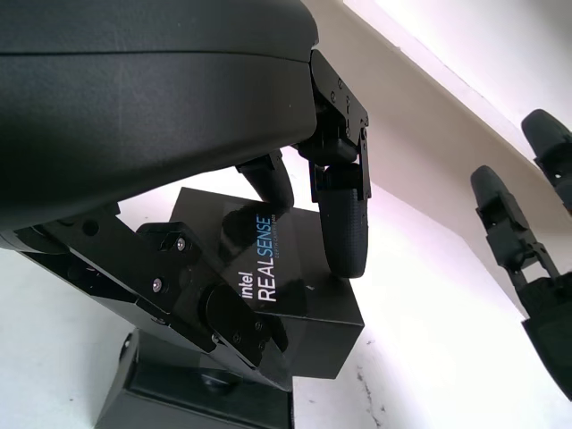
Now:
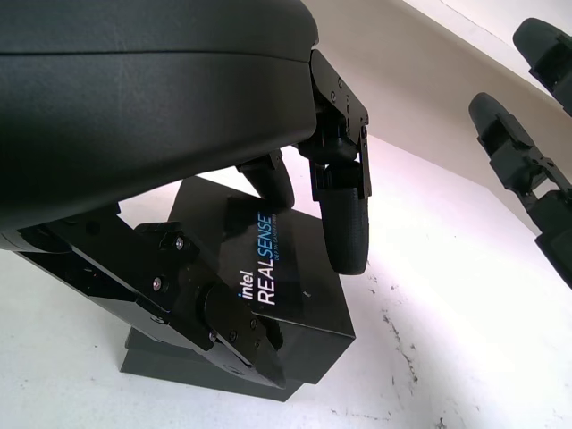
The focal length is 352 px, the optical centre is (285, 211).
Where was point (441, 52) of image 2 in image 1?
[443, 110]
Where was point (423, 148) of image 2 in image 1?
[414, 197]
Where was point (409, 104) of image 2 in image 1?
[407, 153]
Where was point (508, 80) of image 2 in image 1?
[502, 146]
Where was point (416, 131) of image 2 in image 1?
[409, 180]
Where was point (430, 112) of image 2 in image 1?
[425, 164]
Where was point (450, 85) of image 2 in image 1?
[448, 142]
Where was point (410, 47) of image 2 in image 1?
[415, 102]
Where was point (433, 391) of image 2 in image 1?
out of view
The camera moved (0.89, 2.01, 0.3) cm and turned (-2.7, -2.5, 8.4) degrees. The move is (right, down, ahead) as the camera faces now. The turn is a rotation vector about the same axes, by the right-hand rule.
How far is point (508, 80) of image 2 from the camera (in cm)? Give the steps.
Same point in image 1: (502, 146)
Lens distortion: small
Corrected for the turn = (502, 146) rotated by (2.7, 2.5, -8.4) degrees = (513, 93)
Shift in y = 93 - 80 = 13 px
Pixels from centre = 93 - 211 = -118 px
Depth = (focal length × move down - pixels from centre × move ahead) / shift = (352 × 2.01 - (-118) × 0.3) / 13 = (707.52 - (-35.4)) / 13 = 742.92 / 13 = 57.1 cm
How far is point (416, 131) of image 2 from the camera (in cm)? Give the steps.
Same point in image 1: (409, 180)
Lens distortion: small
Corrected for the turn = (409, 180) rotated by (2.7, 2.5, -8.4) degrees = (420, 143)
Shift in y = 143 - 131 = 12 px
Pixels from centre = 143 - 211 = -68 px
Depth = (focal length × move down - pixels from centre × move ahead) / shift = (352 × 2.01 - (-68) × 0.3) / 12 = (707.52 - (-20.4)) / 12 = 727.92 / 12 = 60.7 cm
